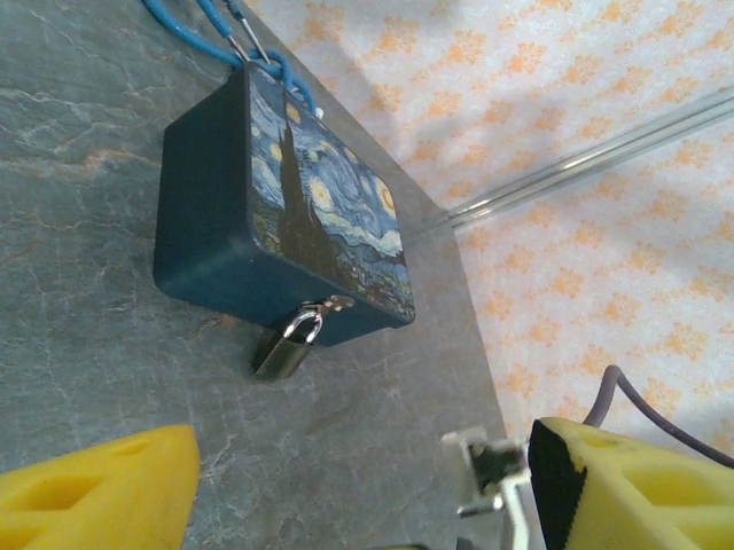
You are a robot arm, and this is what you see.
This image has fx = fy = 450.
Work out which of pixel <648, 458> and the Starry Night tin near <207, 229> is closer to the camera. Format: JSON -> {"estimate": "pixel <648, 458>"}
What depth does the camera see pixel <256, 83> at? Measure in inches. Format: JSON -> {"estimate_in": 10.0}
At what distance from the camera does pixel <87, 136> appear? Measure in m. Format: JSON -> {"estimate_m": 0.236}
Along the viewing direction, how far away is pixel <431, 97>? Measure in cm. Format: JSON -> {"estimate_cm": 64.8}
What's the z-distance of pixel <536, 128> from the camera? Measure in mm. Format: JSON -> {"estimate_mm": 738}
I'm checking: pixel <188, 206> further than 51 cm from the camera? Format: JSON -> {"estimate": false}
